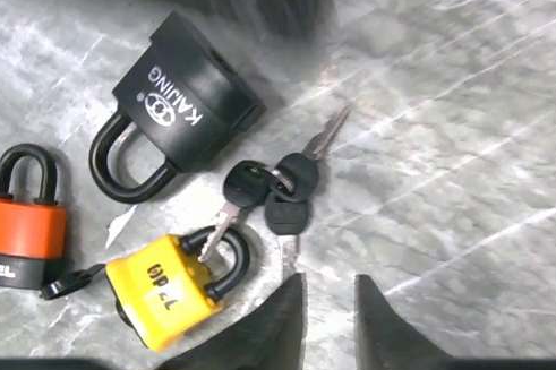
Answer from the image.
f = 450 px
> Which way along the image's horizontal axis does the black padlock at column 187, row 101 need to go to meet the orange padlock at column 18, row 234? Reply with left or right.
left
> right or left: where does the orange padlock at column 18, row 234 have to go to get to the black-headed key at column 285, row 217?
right
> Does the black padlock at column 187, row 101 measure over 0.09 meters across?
no
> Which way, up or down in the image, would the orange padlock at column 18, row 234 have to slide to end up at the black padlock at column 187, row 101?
up
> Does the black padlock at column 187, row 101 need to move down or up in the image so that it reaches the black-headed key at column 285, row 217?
down
